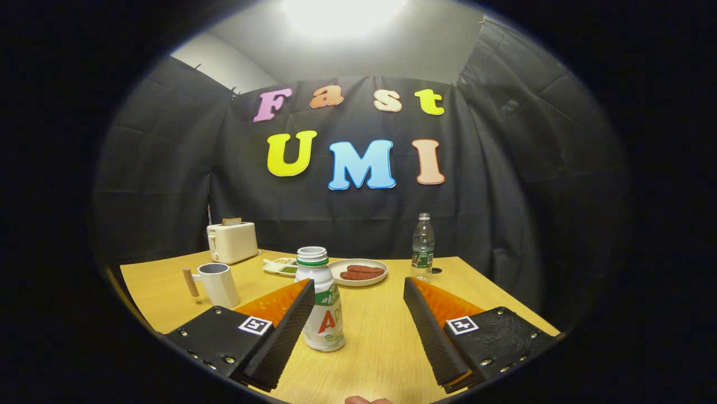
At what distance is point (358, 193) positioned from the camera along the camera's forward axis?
2.947ft

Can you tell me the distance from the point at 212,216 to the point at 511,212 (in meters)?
1.797

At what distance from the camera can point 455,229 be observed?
857 mm

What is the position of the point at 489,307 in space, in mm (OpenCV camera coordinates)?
(269, 240, 264)

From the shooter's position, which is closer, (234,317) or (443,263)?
(234,317)

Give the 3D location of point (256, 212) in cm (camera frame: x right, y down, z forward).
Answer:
(-60.9, 2.3, 93.4)

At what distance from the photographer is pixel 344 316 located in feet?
0.995

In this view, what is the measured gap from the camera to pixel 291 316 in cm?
8.5

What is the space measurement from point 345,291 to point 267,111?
129.9 cm

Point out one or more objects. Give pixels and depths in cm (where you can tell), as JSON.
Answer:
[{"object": "dark cap", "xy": [436, 270], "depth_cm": 55.2}, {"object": "white cup", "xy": [215, 284], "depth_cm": 24.6}, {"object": "white toaster", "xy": [232, 241], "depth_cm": 57.8}, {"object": "clear water bottle", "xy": [423, 248]}, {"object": "small white juice bottle", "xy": [321, 306], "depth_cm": 18.1}, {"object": "wooden table", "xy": [380, 342], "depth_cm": 21.5}]

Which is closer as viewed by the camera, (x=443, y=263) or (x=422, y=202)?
(x=443, y=263)

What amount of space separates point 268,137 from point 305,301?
1.161 m

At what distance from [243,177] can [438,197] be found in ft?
3.729

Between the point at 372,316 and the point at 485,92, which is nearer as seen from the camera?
the point at 372,316

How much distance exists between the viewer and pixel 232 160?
0.966 metres

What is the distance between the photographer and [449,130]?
87.3 centimetres

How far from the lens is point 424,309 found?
0.300 ft

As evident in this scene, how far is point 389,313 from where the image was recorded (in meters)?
0.313
